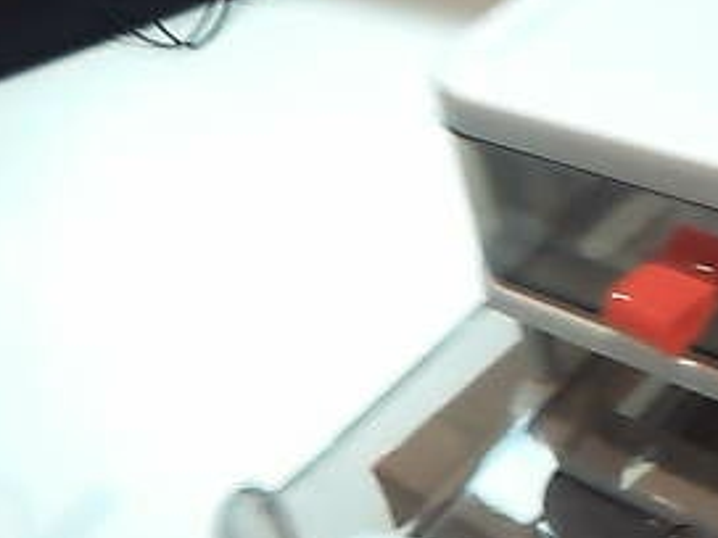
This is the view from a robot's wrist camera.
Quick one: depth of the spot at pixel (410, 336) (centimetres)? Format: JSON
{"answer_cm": 57.8}

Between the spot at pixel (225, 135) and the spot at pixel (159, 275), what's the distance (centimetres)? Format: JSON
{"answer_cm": 14.3}

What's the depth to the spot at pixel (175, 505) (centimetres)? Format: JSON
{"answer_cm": 52.9}

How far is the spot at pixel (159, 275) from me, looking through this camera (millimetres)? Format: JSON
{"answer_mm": 673}

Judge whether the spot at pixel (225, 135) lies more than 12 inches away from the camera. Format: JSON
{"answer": true}

